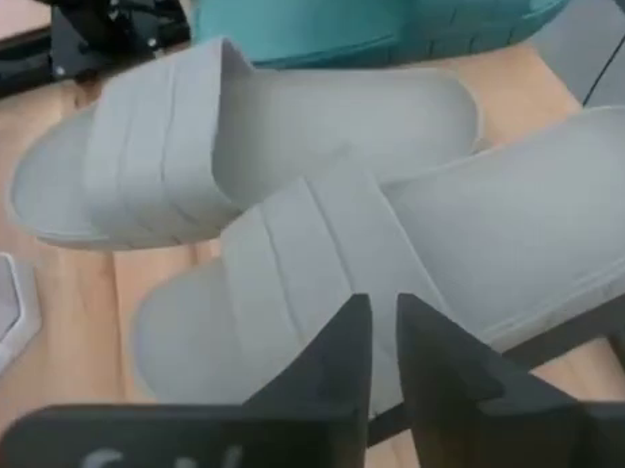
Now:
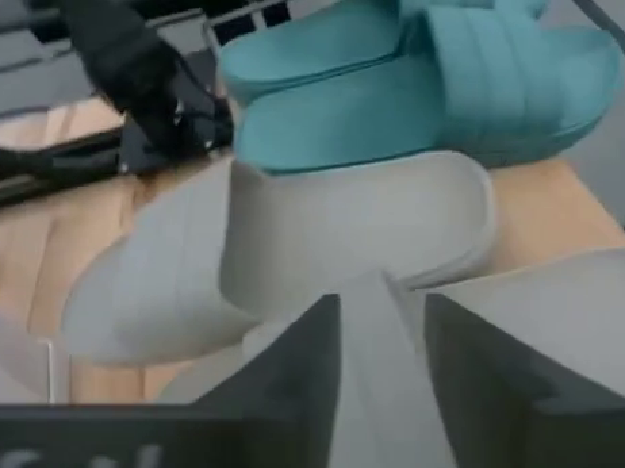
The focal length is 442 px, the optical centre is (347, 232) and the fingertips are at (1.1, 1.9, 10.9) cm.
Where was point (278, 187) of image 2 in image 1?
[261, 79]
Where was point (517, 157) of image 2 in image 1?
[485, 42]
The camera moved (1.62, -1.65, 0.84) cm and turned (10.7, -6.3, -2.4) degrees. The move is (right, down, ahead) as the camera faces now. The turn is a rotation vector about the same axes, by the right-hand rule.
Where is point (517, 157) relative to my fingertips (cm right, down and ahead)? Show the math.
Same point in image 1: (485, 42)
Lens distortion: small, but there's too little parallax to triangulate reliably
Depth ≈ 27.7 cm
Right of the camera = (x - centre x) * depth / focal length = (517 - 347) * 27.7 / 442 = 10.7 cm
Down from the camera = (y - centre y) * depth / focal length = (157 - 232) * 27.7 / 442 = -4.7 cm
Offset = (right, down, depth) - fingertips = (10.7, -4.7, 27.7) - (1.1, 1.9, 10.9) = (9.6, -6.6, 16.8) cm
Would closing now pinch that exact spot? no
